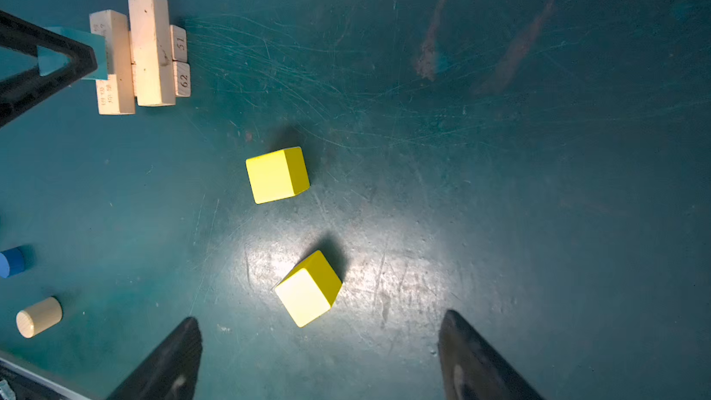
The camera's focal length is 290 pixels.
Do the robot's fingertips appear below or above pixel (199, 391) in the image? The robot's fingertips appear above pixel (199, 391) in the image.
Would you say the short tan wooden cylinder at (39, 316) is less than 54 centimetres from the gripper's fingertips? Yes
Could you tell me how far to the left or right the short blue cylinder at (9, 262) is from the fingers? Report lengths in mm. 357 millimetres to the left.
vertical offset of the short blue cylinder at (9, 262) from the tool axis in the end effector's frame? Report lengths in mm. For the arm to point straight at the short blue cylinder at (9, 262), its up/down shift in the gripper frame is 166 millimetres down.
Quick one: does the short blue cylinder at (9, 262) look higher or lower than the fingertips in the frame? The short blue cylinder at (9, 262) is higher in the frame.
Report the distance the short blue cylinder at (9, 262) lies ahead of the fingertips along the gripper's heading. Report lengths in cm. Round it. Still 20 centimetres.
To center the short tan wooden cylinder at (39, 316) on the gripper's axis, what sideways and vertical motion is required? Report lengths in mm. The gripper should go 302 millimetres to the left and 201 millimetres down.
